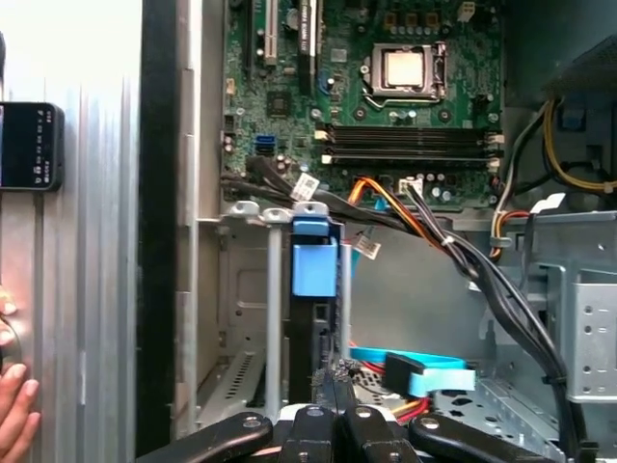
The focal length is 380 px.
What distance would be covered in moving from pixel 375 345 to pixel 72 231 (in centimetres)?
30.0

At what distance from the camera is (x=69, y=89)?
349 millimetres

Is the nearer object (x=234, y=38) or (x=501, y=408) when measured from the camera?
(x=501, y=408)

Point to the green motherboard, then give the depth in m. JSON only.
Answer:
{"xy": [387, 107], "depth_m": 0.333}

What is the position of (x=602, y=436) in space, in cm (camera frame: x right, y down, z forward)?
(16.6, 11.3, 21.4)

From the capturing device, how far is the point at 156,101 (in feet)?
0.58

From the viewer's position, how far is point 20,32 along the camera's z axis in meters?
0.35

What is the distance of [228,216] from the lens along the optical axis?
7.68 inches

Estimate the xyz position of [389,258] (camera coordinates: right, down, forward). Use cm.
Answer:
(7.5, 2.1, 35.3)

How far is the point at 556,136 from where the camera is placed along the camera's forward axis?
34.4 cm

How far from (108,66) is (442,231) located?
329mm

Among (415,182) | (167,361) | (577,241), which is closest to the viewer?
(167,361)

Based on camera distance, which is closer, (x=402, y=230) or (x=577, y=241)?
(x=577, y=241)

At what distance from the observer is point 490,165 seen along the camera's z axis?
1.037 ft

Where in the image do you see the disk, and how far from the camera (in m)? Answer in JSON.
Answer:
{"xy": [312, 269], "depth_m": 0.194}

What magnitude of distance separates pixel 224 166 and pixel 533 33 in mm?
274

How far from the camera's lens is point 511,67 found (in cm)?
33.4

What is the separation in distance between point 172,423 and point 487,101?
13.18 inches

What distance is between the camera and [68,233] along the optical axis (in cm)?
35.0
